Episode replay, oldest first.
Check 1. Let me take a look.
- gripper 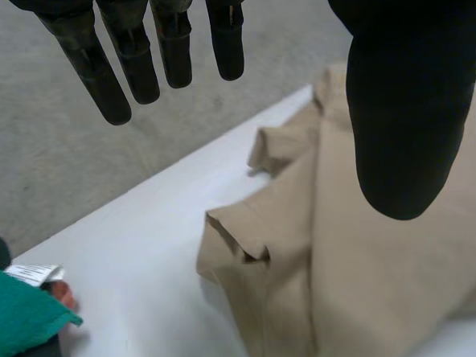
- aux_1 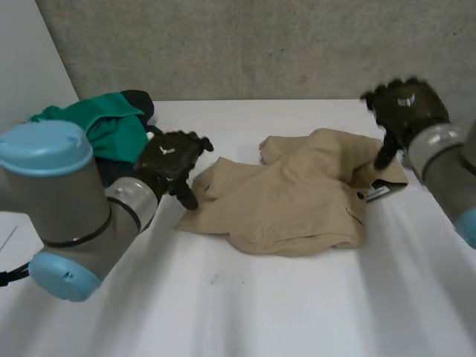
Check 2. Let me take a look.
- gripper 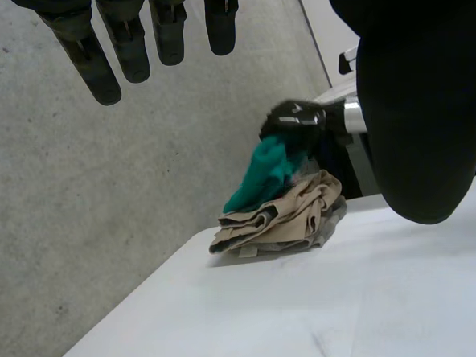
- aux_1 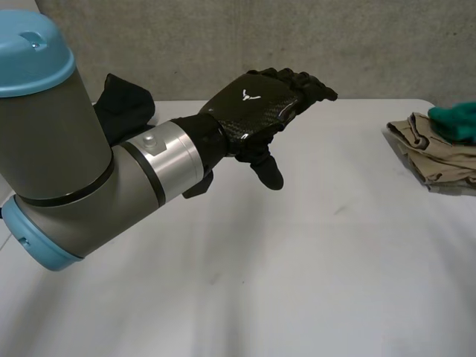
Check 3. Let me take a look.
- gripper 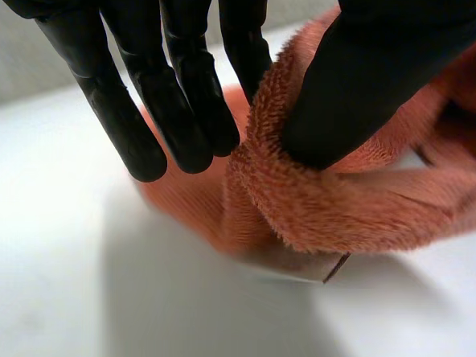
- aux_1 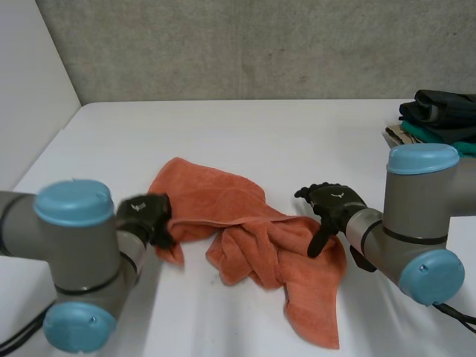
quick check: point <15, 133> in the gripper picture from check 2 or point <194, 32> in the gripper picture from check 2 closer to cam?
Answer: Point <15, 133> in the gripper picture from check 2.
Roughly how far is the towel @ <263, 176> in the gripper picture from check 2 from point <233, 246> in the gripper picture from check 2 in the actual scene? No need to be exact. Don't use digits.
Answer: Fifteen centimetres.
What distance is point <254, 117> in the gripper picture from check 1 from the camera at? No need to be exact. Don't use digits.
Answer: Seventy-eight centimetres.
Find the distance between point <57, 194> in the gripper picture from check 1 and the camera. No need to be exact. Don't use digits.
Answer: Fifty-eight centimetres.
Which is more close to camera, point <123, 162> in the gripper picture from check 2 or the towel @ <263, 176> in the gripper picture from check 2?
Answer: The towel @ <263, 176> in the gripper picture from check 2.
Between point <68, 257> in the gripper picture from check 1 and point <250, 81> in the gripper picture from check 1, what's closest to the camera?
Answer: Point <68, 257> in the gripper picture from check 1.
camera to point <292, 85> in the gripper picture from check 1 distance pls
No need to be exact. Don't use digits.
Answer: Eighty-four centimetres.
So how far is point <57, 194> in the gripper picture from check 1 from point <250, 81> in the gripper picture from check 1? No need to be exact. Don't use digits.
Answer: Forty-nine centimetres.
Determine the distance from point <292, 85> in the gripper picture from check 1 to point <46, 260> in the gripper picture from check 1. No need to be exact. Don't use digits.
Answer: Sixty-eight centimetres.
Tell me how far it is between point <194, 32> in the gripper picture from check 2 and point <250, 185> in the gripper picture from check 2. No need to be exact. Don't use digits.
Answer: Eighty-six centimetres.
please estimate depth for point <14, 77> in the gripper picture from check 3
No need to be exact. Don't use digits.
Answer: Fifty-nine centimetres.
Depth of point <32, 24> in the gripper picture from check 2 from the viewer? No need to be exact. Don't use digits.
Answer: Seventy centimetres.
